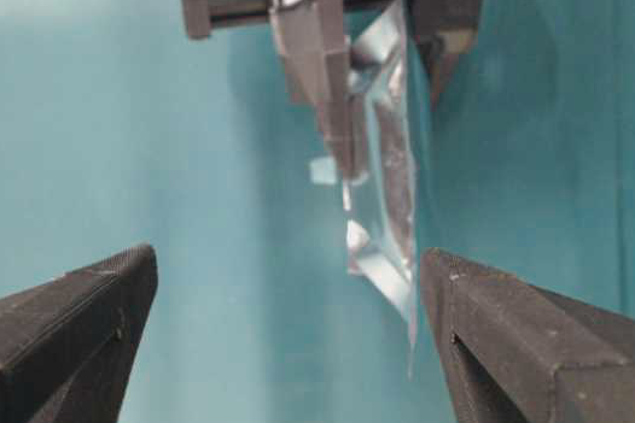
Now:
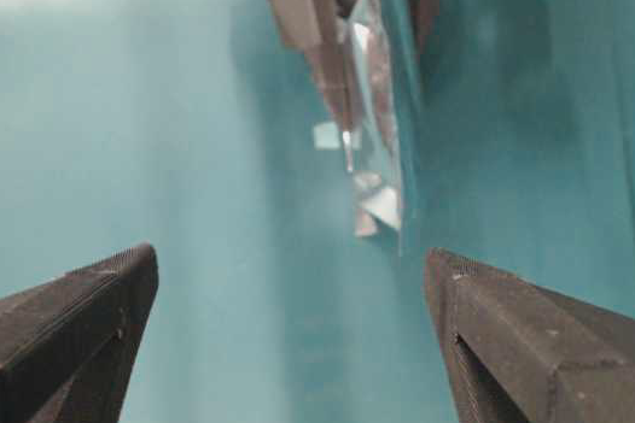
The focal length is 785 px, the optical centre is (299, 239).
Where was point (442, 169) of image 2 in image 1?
[435, 205]
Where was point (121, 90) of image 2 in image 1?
[112, 109]
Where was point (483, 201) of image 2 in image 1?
[473, 239]
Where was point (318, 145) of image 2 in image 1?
[314, 179]
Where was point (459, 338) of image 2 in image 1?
on the gripper
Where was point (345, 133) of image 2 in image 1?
[344, 174]
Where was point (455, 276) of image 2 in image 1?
on the gripper
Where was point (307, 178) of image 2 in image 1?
[300, 209]
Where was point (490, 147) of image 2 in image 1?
[484, 186]
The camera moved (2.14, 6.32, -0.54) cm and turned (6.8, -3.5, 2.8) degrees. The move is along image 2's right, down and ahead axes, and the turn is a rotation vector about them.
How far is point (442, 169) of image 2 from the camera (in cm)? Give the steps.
Same point in image 1: (435, 205)
Lens distortion: small
With the camera's turn undone = (435, 205) rotated by (-6.8, 3.5, -2.8) degrees = (486, 291)
Shift in y = 291 - 169 = 122 px
Pixels from centre = 291 - 239 = 52 px
Depth = (focal length * move down - pixels from centre * move ahead) / shift = (785 * 6.32 - 52 * (-0.54)) / 122 = (4961.2 - (-28.08)) / 122 = 4989.28 / 122 = 40.9 cm
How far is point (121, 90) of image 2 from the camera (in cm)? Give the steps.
Same point in image 1: (112, 109)
Lens distortion: small
With the camera's turn undone = (112, 109) rotated by (-6.8, 3.5, -2.8) degrees = (160, 212)
Shift in y = 212 - 90 = 122 px
Pixels from centre = 212 - 239 = -27 px
Depth = (focal length * move down - pixels from centre * move ahead) / shift = (785 * 6.32 - (-27) * (-0.54)) / 122 = (4961.2 - 14.58) / 122 = 4946.62 / 122 = 40.5 cm
